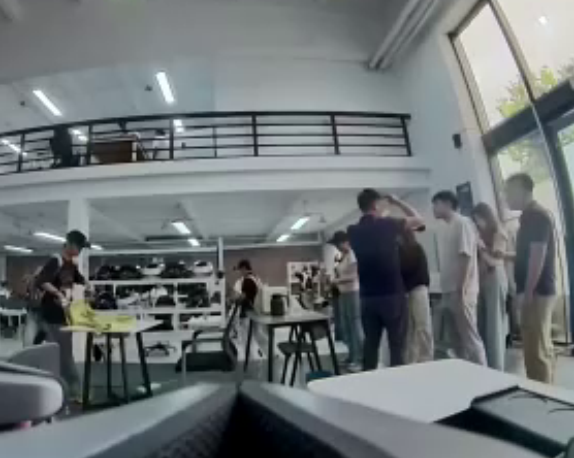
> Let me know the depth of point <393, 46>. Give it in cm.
482.8 cm
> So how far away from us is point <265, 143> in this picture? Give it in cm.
473.8 cm
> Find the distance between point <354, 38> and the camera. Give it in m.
5.228 m
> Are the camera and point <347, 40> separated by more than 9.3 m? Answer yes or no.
no
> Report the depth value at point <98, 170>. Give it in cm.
377.0 cm
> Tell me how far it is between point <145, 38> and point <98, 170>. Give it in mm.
2651 mm
